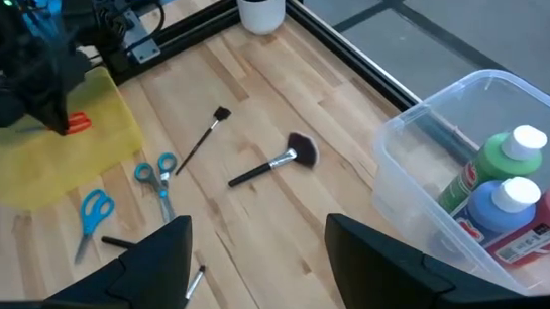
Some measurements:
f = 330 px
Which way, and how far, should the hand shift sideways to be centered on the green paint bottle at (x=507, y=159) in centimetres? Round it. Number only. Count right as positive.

+26

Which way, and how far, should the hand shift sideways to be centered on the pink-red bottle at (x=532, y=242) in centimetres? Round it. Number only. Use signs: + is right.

+30

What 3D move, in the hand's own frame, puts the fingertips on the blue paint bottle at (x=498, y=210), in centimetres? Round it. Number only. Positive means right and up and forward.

(+23, -8, +18)

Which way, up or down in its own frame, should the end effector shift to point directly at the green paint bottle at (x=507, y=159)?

down

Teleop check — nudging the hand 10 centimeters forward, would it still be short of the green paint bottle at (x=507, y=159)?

Yes

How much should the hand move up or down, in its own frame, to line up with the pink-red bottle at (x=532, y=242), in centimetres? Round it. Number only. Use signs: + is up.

-13

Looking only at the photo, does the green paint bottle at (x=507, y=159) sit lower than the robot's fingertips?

No

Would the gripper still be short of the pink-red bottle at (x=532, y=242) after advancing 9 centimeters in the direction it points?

Yes

